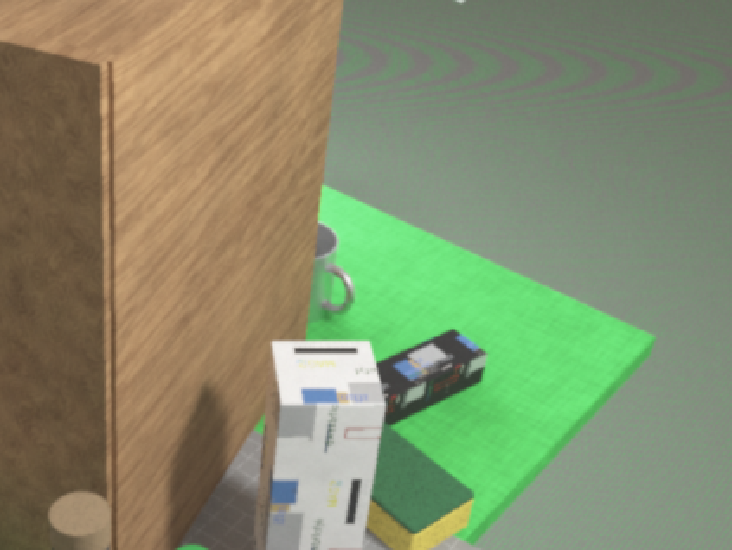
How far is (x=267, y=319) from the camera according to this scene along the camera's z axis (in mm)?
1027

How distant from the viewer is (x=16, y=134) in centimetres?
64.5

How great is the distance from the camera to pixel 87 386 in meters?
0.730

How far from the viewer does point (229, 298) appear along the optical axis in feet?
2.977

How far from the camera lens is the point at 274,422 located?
2.716 ft

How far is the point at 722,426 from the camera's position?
2.143m

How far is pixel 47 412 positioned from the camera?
0.754 m

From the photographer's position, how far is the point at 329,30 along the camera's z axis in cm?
97.3

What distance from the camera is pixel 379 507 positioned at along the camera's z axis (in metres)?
0.975
